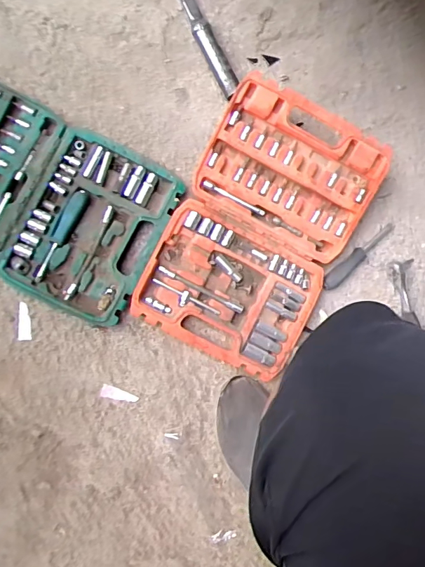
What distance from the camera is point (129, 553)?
2.163 feet

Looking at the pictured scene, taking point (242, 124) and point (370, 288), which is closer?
point (242, 124)

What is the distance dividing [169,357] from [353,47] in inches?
23.15

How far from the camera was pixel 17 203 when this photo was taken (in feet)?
2.237

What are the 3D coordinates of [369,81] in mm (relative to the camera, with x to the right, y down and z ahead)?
(259, -333, 726)

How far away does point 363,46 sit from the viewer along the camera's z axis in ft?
2.395

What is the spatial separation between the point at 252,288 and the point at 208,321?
86 millimetres

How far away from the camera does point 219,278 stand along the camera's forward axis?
26.71 inches

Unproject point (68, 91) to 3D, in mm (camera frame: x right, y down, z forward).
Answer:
(-223, -297, 681)

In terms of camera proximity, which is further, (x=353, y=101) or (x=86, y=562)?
(x=353, y=101)

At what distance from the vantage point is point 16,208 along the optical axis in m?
0.679

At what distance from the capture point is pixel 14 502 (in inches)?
25.06

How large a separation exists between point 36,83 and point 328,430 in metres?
0.665

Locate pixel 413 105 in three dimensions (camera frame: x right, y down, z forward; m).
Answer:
(0.336, -0.297, 0.733)

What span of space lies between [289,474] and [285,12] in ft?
2.344

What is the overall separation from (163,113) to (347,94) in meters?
0.303

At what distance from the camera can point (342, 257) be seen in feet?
2.281

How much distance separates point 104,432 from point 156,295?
0.722 ft

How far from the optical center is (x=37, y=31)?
0.669 metres

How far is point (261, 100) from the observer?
640 mm
